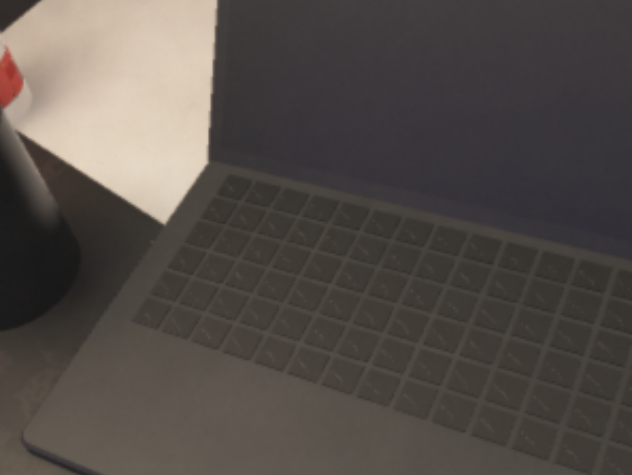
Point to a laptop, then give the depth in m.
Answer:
(462,231), 0.502 m

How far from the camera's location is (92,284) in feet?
1.771

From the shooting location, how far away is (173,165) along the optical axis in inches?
23.46

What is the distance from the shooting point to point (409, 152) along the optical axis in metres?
0.511

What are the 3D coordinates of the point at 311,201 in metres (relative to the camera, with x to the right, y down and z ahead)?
(-0.003, -0.021, 0.534)

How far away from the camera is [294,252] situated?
1.682 ft

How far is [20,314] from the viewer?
1.712 feet

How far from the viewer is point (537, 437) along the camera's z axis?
1.382ft

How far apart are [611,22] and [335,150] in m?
0.163

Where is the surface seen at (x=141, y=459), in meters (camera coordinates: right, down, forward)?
(-0.084, 0.106, 0.448)

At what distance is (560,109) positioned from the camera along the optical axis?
1.539 feet

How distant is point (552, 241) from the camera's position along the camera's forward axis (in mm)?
489
